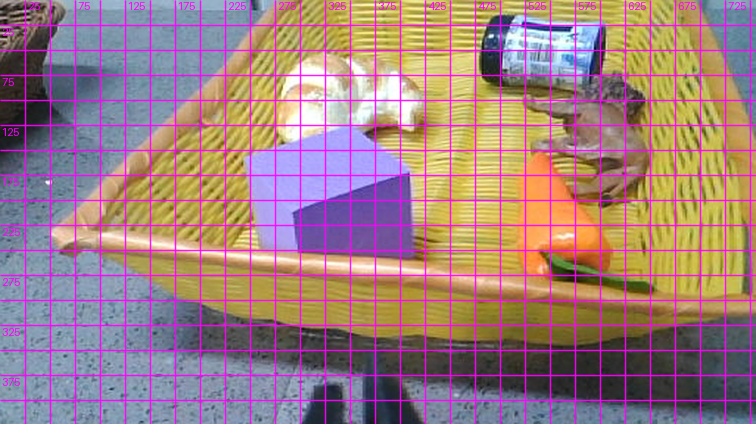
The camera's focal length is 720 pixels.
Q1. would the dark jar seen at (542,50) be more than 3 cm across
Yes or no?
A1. yes

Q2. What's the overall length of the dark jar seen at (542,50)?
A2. 8.1 cm end to end.

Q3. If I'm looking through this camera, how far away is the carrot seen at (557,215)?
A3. I'd say 33.0 cm.

